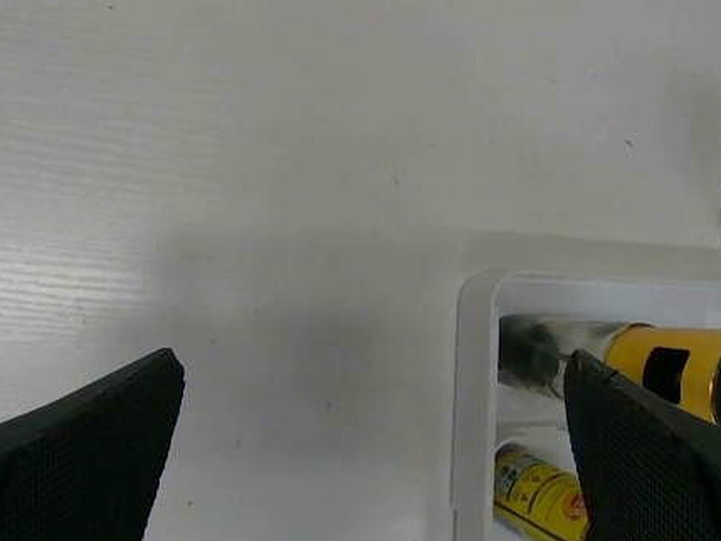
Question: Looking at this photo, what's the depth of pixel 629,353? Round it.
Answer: That's 10 inches.

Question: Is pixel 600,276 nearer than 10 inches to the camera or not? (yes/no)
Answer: no

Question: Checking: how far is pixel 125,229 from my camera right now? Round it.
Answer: 13 inches.

